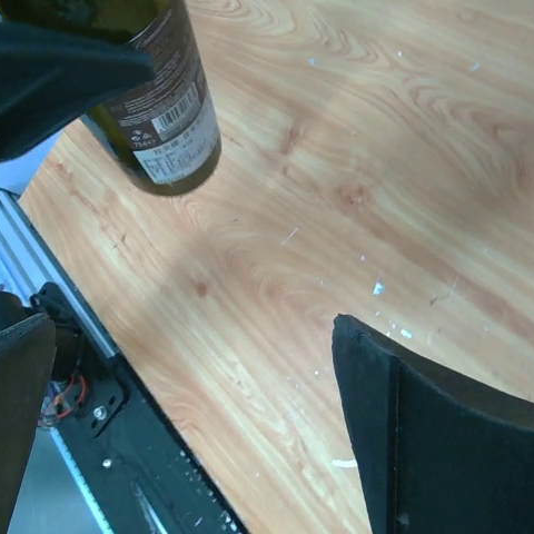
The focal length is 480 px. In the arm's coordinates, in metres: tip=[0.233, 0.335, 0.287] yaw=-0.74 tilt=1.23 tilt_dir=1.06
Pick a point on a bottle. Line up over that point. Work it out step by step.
Bottle: pixel (155, 127)
Where the gripper would land: (396, 375)
Gap right in the picture ≈ -0.056 m
Gap up in the picture ≈ 0.114 m
Picture right, in the arm's axes = (cos(yaw), sin(yaw)) = (cos(-0.74), sin(-0.74)) = (0.738, -0.674)
Picture up, in the arm's axes = (-sin(yaw), cos(yaw)) = (0.674, 0.738)
Move = gap right * picture right + gap up * picture up = -0.056 * (0.738, -0.674) + 0.114 * (0.674, 0.738) = (0.036, 0.122) m
New position = tip + move = (0.233, 0.335) + (0.036, 0.122) = (0.269, 0.457) m
Length of the move = sqrt(0.036^2 + 0.122^2) = 0.127 m
Lined up to begin with (within 0.02 m)? 0.127 >= 0.02, so no
